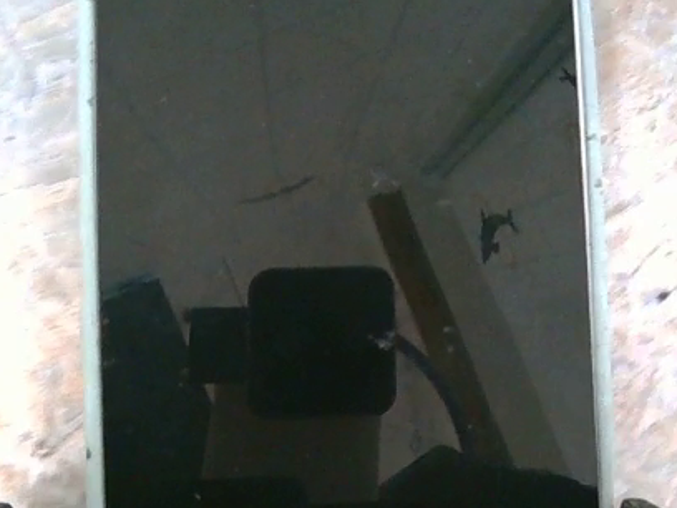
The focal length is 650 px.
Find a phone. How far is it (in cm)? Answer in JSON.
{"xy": [347, 296], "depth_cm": 10.1}
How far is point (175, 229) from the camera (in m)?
0.103
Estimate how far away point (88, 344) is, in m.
0.101
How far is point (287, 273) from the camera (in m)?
0.102
